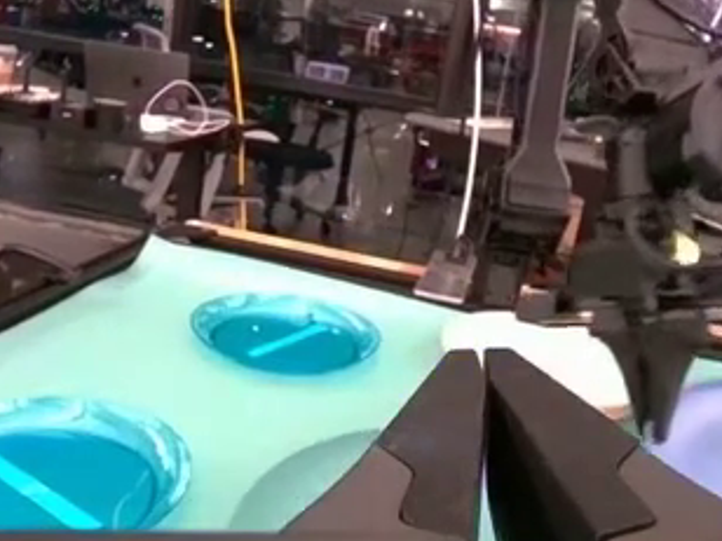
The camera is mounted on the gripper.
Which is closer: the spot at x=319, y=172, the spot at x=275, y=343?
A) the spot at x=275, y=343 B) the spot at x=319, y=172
A)
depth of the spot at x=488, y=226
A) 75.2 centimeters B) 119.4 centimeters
A)
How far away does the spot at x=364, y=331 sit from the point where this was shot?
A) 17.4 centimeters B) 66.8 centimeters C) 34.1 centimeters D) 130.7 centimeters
B)
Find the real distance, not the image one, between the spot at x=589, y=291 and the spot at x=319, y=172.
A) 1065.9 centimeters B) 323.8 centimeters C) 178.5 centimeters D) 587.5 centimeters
B)
